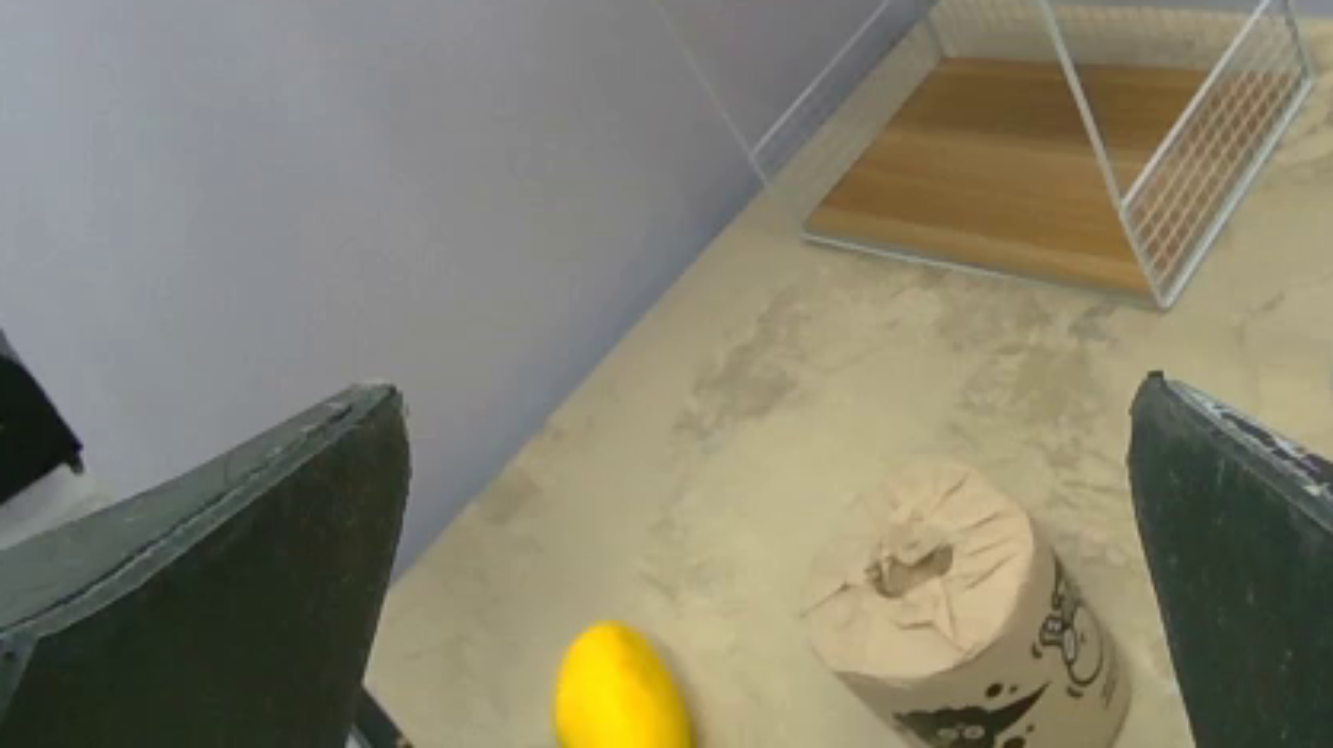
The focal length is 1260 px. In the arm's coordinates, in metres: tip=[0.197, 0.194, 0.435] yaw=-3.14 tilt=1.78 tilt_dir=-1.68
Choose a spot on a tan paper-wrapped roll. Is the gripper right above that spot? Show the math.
Tan paper-wrapped roll: at (951, 618)
Going straight down, the gripper lands: below the image
Offset right in the image ~ -0.080 m
Offset up in the image ~ 0.201 m
Image right, in the arm's axes = (cos(yaw), sin(yaw)) = (cos(-3.14), sin(-3.14)) = (-1.000, -0.002)
Image up, in the arm's axes = (-sin(yaw), cos(yaw)) = (0.002, -1.000)
Move = offset right * image right + offset up * image up = -0.080 * (-1.000, -0.002) + 0.201 * (0.002, -1.000) = (0.080, -0.201) m
Target = tip + move = (0.197, 0.194) + (0.080, -0.201) = (0.277, -0.007) m
Length of the move = sqrt(0.080**2 + (-0.201)**2) = 0.216 m
Lined up (within 0.02 m)? 0.216 >= 0.02, so no
